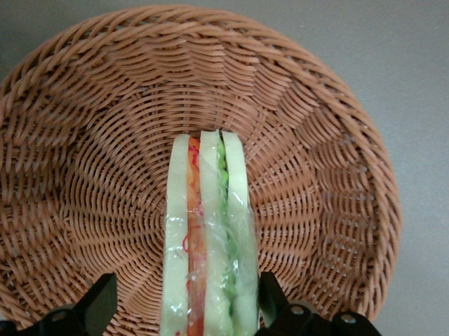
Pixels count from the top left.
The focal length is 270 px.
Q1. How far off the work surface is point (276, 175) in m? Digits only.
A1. 0.016

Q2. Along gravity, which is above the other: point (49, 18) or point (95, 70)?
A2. point (95, 70)

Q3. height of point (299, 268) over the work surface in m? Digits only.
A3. 0.017

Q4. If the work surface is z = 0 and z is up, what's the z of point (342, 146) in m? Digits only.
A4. 0.042

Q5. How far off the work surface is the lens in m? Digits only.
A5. 0.217

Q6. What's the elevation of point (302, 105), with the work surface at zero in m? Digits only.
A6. 0.036

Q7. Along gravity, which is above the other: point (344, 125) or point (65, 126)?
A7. point (344, 125)

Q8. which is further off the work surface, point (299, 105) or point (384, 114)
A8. point (299, 105)

